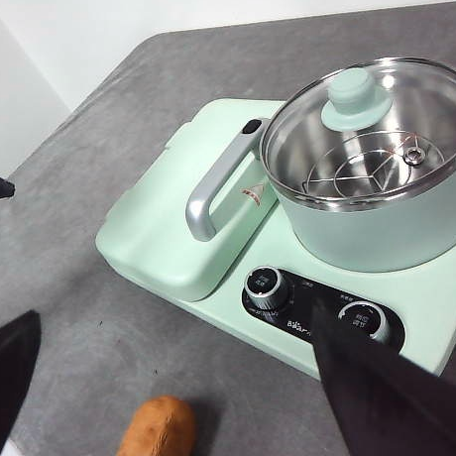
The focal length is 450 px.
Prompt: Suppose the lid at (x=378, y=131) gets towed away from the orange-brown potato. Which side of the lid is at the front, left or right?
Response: Right

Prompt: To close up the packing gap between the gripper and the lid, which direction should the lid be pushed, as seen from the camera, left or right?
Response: Left

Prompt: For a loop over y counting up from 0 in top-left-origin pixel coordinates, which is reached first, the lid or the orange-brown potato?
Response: The lid

